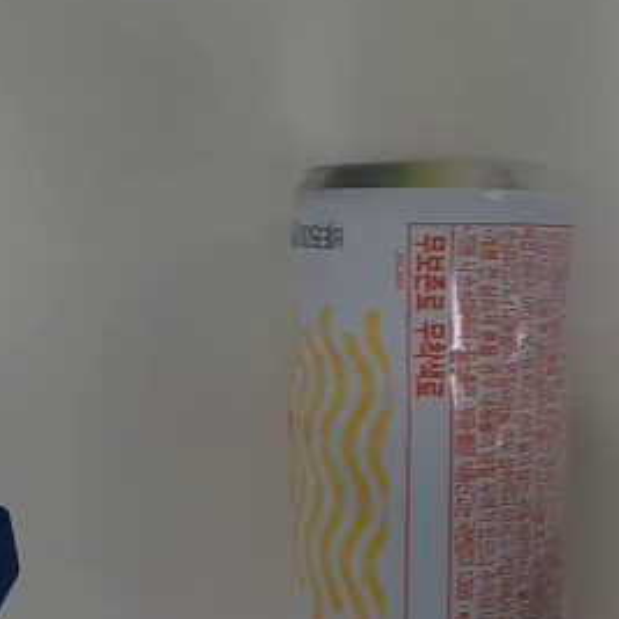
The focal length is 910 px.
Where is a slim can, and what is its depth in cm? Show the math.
Position in the image: (420, 564)
Opposite edges: (293, 561), (564, 561)
Apparent span = 564 - 293 = 271 px
Actual span: about 4.8 cm
Distance from the camera = focal length * actual span / apparent span = 910 * 4.8 / 271 = 16.1 cm
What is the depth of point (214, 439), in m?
0.206
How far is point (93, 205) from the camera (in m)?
0.209
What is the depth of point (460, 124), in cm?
19.4
